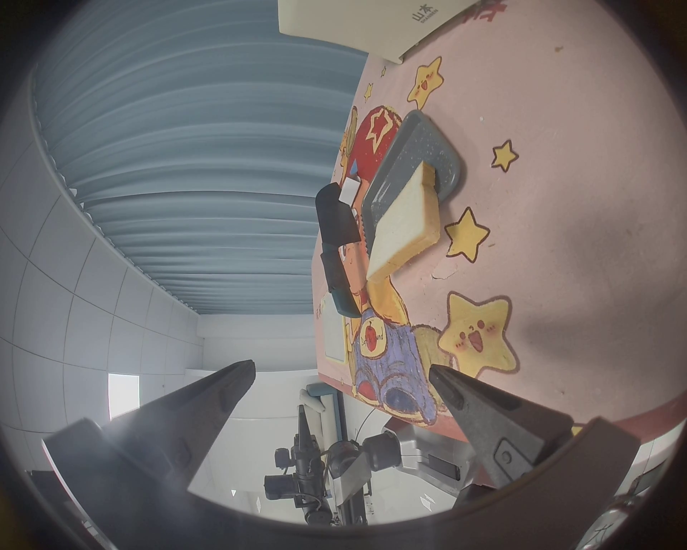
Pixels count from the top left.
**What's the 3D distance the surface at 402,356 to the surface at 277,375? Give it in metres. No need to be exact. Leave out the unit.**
3.6

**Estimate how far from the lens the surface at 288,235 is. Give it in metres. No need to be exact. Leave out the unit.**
1.5

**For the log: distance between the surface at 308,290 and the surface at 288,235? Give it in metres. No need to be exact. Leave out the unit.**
1.3

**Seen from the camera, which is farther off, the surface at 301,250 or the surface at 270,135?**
surface at 301,250

